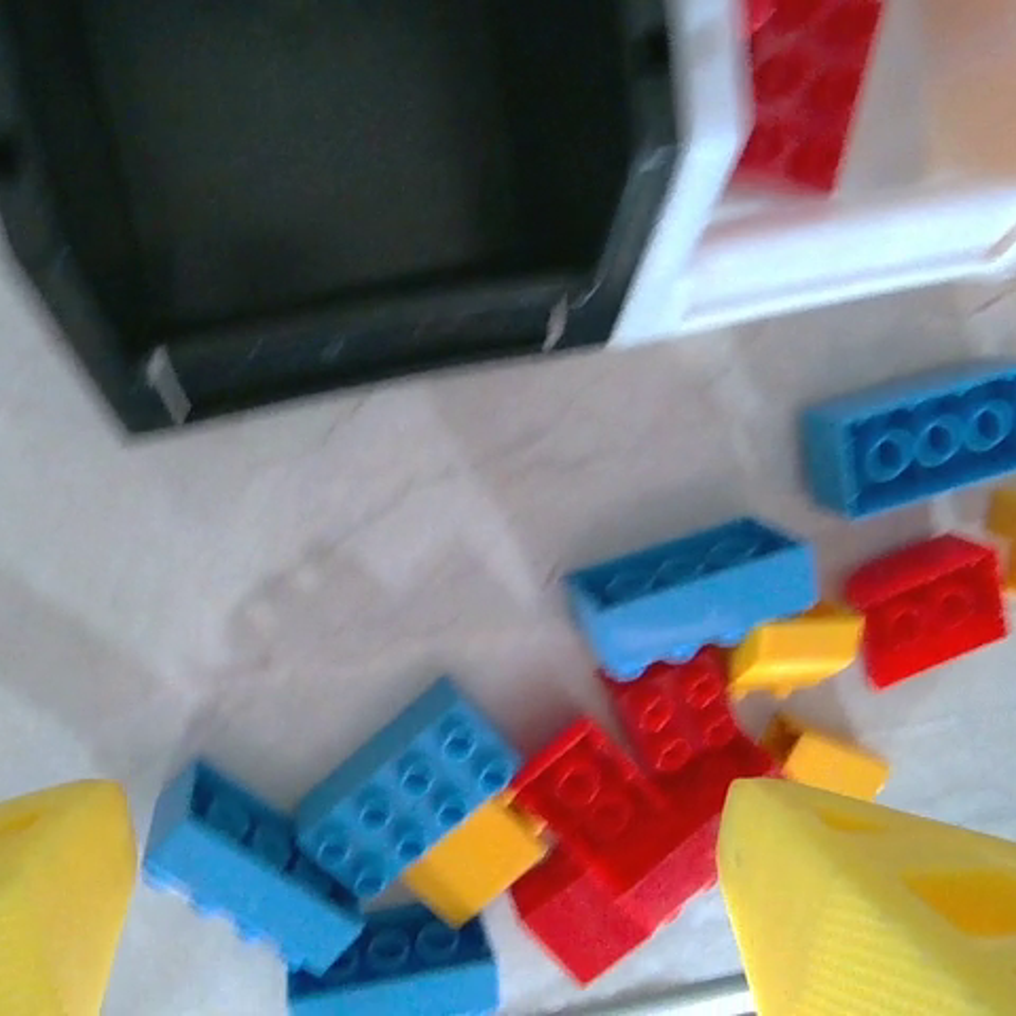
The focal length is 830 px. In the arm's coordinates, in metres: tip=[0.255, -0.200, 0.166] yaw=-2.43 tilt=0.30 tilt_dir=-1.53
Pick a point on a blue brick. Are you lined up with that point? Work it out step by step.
Blue brick: pixel (936, 432)
Spot straight below the gripper: (321, 523)
Gap right in the image ≈ 0.179 m
Gap up in the image ≈ 0.022 m
Image right, in the arm's axes = (cos(yaw), sin(yaw)) = (cos(-2.43), sin(-2.43)) = (-0.757, -0.653)
Image up, in the arm's axes = (-sin(yaw), cos(yaw)) = (0.653, -0.757)
Move = gap right * image right + gap up * image up = 0.179 * (-0.757, -0.653) + 0.022 * (0.653, -0.757) = (-0.121, -0.134) m
New position = tip + move = (0.255, -0.200) + (-0.121, -0.134) = (0.134, -0.334) m
Length of the move = sqrt((-0.121)^2 + (-0.134)^2) = 0.181 m
Lined up (within 0.02 m)? 0.181 >= 0.02, so no
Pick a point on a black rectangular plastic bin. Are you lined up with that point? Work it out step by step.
Black rectangular plastic bin: pixel (265, 200)
Spot straight below the gripper: (321, 523)
Gap right in the image ≈ -0.011 m
Gap up in the image ≈ 0.086 m
Image right, in the arm's axes = (cos(yaw), sin(yaw)) = (cos(-2.43), sin(-2.43)) = (-0.757, -0.653)
Image up, in the arm's axes = (-sin(yaw), cos(yaw)) = (0.653, -0.757)
Move = gap right * image right + gap up * image up = -0.011 * (-0.757, -0.653) + 0.086 * (0.653, -0.757) = (0.064, -0.058) m
New position = tip + move = (0.255, -0.200) + (0.064, -0.058) = (0.319, -0.258) m
Length of the move = sqrt(0.064^2 + (-0.058)^2) = 0.086 m
Lined up (within 0.02 m)? 0.086 >= 0.02, so no
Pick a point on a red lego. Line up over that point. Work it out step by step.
Red lego: pixel (928, 597)
Spot straight below the gripper: (321, 523)
Gap right in the image ≈ 0.183 m
Gap up in the image ≈ -0.028 m
Image right, in the arm's axes = (cos(yaw), sin(yaw)) = (cos(-2.43), sin(-2.43)) = (-0.757, -0.653)
Image up, in the arm's axes = (-sin(yaw), cos(yaw)) = (0.653, -0.757)
Move = gap right * image right + gap up * image up = 0.183 * (-0.757, -0.653) + (-0.028) * (0.653, -0.757) = (-0.157, -0.098) m
New position = tip + move = (0.255, -0.200) + (-0.157, -0.098) = (0.098, -0.298) m
Length of the move = sqrt((-0.157)^2 + (-0.098)^2) = 0.185 m
Lined up to begin with (within 0.02 m)? 0.185 >= 0.02, so no
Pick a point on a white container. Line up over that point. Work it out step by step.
White container: pixel (978, 142)
Spot straight below the gripper: (321, 523)
Gap right in the image ≈ 0.177 m
Gap up in the image ≈ 0.101 m
Image right, in the arm's axes = (cos(yaw), sin(yaw)) = (cos(-2.43), sin(-2.43)) = (-0.757, -0.653)
Image up, in the arm's axes = (-sin(yaw), cos(yaw)) = (0.653, -0.757)
Move = gap right * image right + gap up * image up = 0.177 * (-0.757, -0.653) + 0.101 * (0.653, -0.757) = (-0.068, -0.192) m
New position = tip + move = (0.255, -0.200) + (-0.068, -0.192) = (0.187, -0.392) m
Length of the move = sqrt((-0.068)^2 + (-0.192)^2) = 0.204 m
Lined up to begin with (within 0.02 m)? 0.204 >= 0.02, so no
